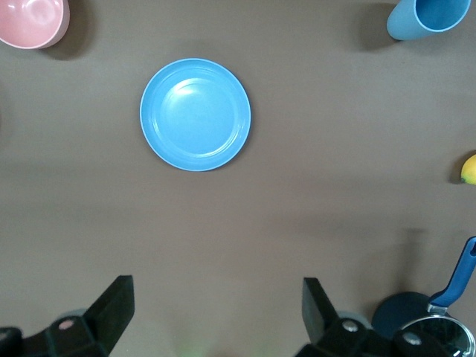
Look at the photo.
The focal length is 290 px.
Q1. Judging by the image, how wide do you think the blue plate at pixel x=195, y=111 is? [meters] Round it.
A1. 0.20 meters or so.

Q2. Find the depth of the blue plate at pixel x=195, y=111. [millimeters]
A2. Looks like 529 millimeters.

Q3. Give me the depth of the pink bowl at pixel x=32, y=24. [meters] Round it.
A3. Somewhere near 0.49 meters.

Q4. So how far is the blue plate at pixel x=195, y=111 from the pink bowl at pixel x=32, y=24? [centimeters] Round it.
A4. About 31 centimeters apart.

